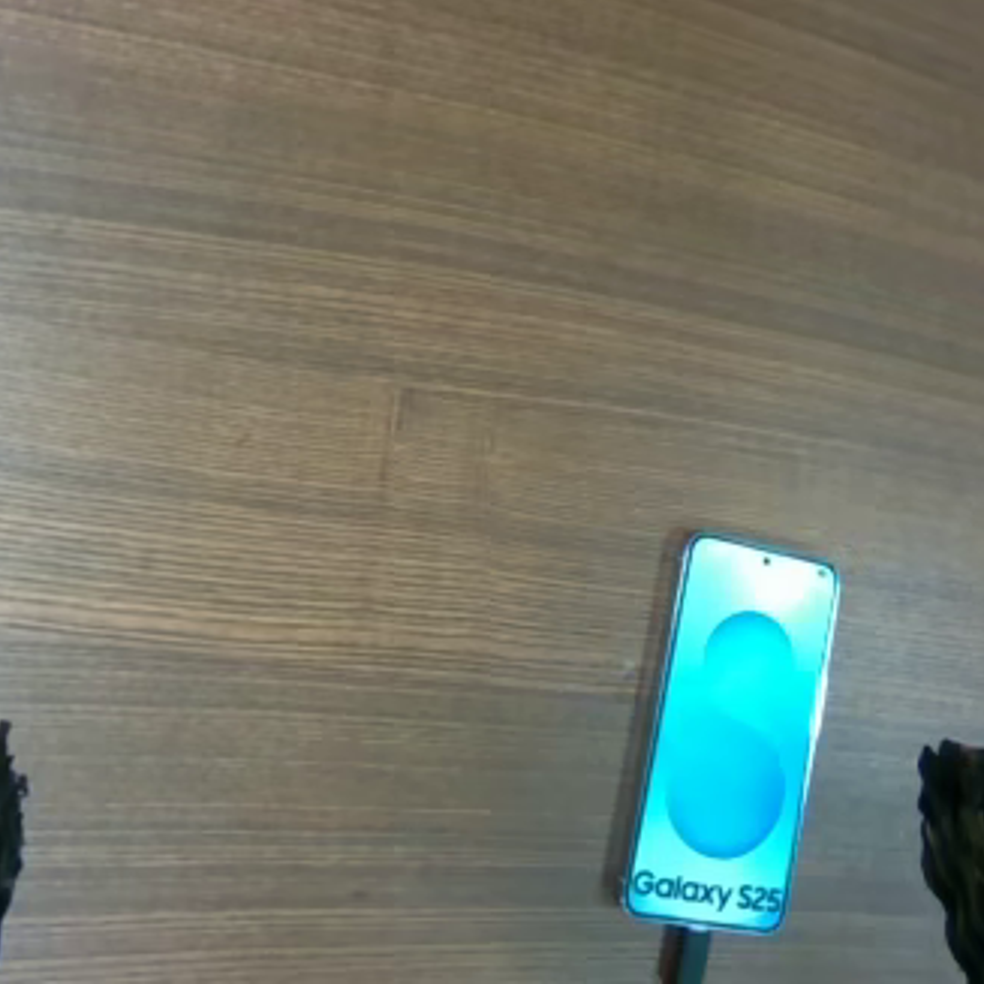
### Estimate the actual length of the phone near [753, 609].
The estimate for the length of the phone near [753, 609] is 14.7 centimetres.

